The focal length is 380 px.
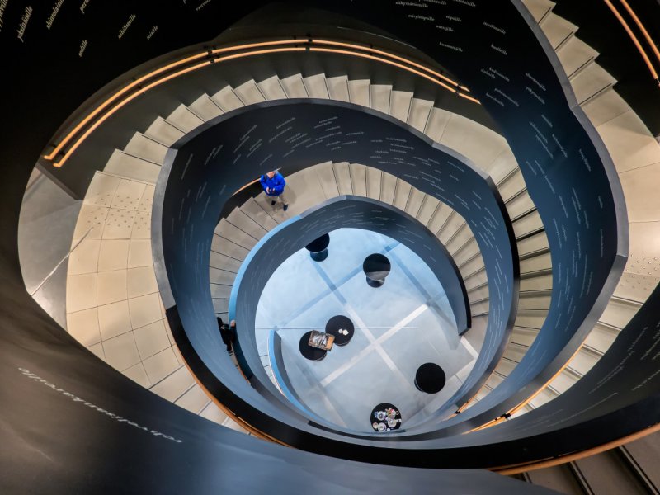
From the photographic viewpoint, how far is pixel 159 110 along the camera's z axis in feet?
21.8

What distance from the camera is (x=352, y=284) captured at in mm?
12269

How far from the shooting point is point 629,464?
100 inches

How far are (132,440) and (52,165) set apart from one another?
488 centimetres

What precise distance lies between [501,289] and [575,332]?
362cm

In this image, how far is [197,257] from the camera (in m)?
6.68

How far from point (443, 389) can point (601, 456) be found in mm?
8008

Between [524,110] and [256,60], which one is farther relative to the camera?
[256,60]

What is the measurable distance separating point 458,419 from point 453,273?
470 cm

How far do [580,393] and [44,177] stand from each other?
7096 millimetres

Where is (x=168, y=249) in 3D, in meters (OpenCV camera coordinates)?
(-2.14, 0.03, 5.09)

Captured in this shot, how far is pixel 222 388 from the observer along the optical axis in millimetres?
4027

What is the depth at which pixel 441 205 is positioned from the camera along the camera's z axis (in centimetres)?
988

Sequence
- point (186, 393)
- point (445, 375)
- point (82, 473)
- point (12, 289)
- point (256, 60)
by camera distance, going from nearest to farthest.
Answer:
1. point (82, 473)
2. point (12, 289)
3. point (186, 393)
4. point (256, 60)
5. point (445, 375)

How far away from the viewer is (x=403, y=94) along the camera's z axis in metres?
8.09

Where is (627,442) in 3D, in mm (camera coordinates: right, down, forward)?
(1883, 1233, 2304)

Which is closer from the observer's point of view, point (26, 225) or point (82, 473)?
point (82, 473)

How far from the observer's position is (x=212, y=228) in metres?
7.51

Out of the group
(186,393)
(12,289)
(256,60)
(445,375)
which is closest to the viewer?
(12,289)

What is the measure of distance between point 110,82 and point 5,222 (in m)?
2.75

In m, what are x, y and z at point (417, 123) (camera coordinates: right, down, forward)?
(1.86, -2.65, 7.94)

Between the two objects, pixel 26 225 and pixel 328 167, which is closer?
pixel 26 225

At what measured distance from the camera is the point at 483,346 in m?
8.83
